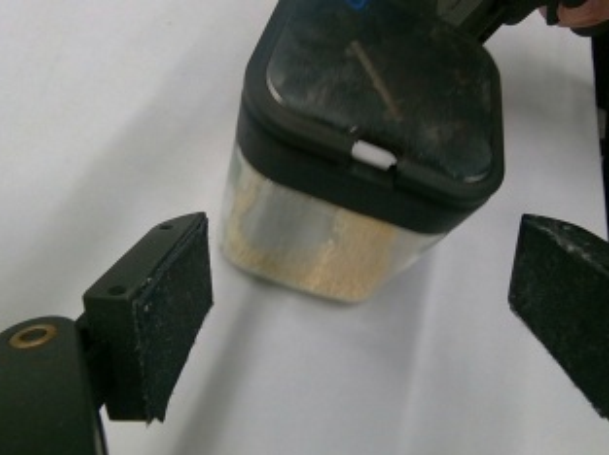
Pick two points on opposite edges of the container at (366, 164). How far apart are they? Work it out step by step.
True span ≈ 7.2 cm
Opposite edges: (238, 130), (503, 173)
Span in pixels = √((503 − 238)² + (173 − 130)²) = 268 px
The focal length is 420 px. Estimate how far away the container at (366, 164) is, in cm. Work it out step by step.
Distance from the camera = focal length × true span ÷ span in pixels = 420 × 7.2 ÷ 268 = 11.3 cm
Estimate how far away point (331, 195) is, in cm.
11.2
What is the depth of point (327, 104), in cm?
10.6
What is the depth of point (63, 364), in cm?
5.7
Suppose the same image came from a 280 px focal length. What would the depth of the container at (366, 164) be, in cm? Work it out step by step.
Distance from the camera = focal length × true span ÷ span in pixels = 280 × 7.2 ÷ 268 = 7.5 cm
